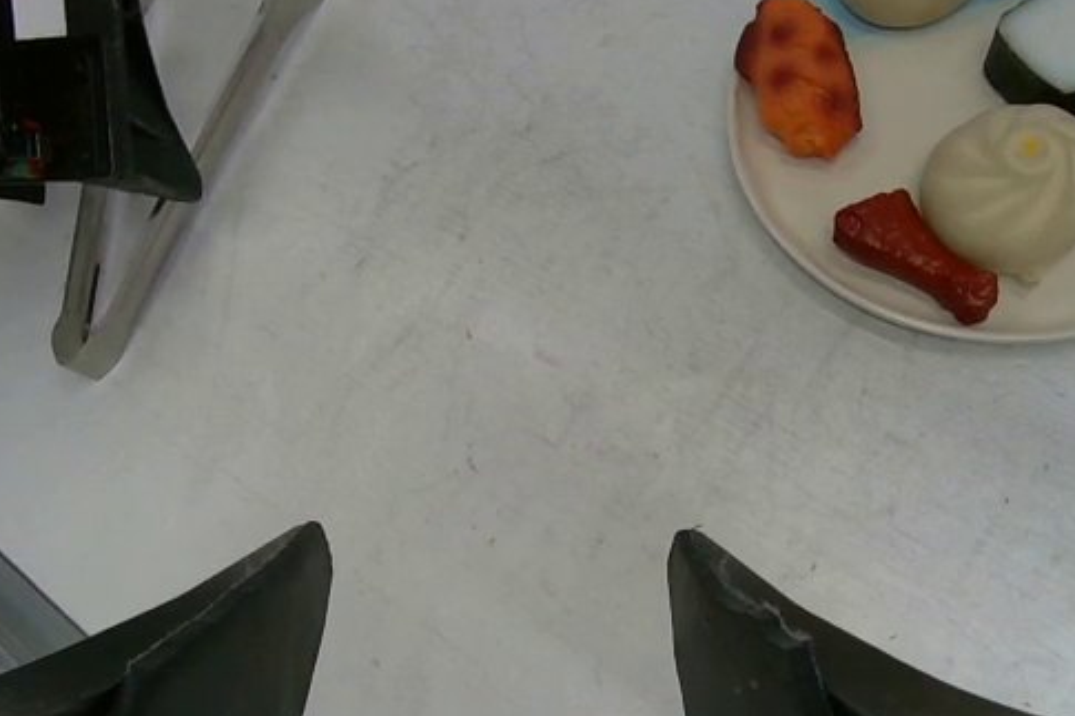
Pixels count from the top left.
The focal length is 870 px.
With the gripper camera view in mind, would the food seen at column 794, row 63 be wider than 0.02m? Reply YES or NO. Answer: YES
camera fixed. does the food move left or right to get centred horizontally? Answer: Left
